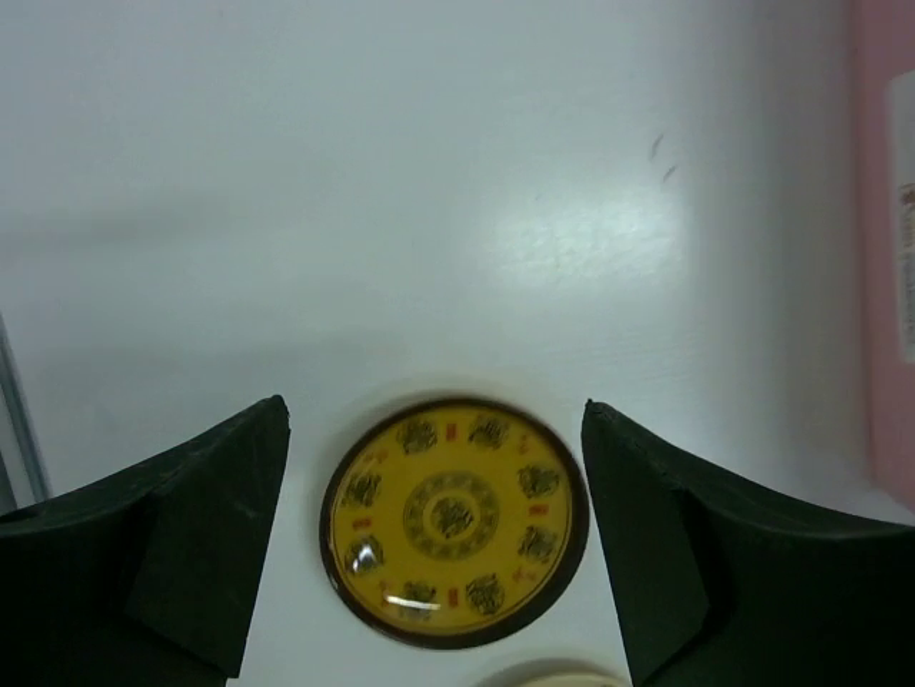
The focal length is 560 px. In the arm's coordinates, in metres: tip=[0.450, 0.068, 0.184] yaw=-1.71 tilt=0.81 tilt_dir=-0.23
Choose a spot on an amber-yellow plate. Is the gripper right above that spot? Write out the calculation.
Amber-yellow plate: at (455, 508)
Going straight down, the gripper lands at: (419, 359)
Gap right in the image ≈ 0.019 m
Gap up in the image ≈ -0.086 m
Image right, in the arm's axes = (cos(yaw), sin(yaw)) = (cos(-1.71), sin(-1.71)) = (-0.139, -0.990)
Image up, in the arm's axes = (-sin(yaw), cos(yaw)) = (0.990, -0.139)
Move = gap right × image right + gap up × image up = 0.019 × (-0.139, -0.990) + (-0.086) × (0.990, -0.139) = (-0.088, -0.007) m
New position = tip + move = (0.450, 0.068) + (-0.088, -0.007) = (0.362, 0.061) m
Distance to move = √((-0.088)² + (-0.007)²) = 0.088 m
Lined up (within 0.02 m)? 0.088 ≥ 0.02, so no
